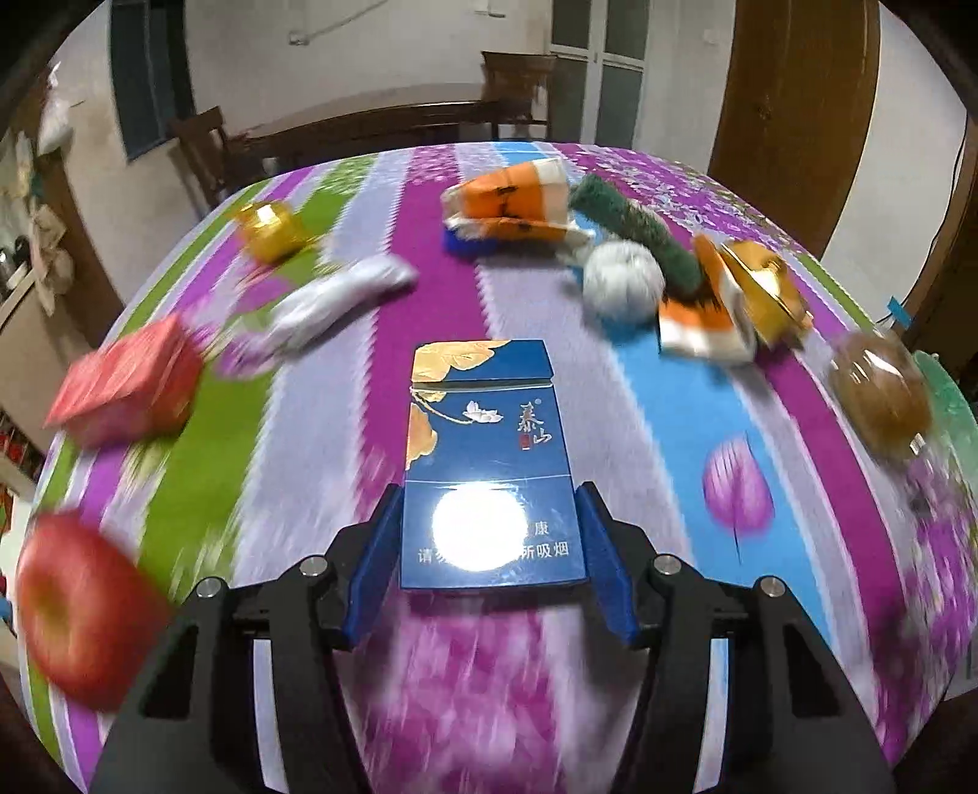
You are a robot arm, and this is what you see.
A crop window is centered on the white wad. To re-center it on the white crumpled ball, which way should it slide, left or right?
right
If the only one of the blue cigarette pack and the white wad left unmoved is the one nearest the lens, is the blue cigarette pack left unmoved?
yes
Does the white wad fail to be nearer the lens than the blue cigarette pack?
yes
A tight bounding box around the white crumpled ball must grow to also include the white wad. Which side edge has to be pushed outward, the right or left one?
left
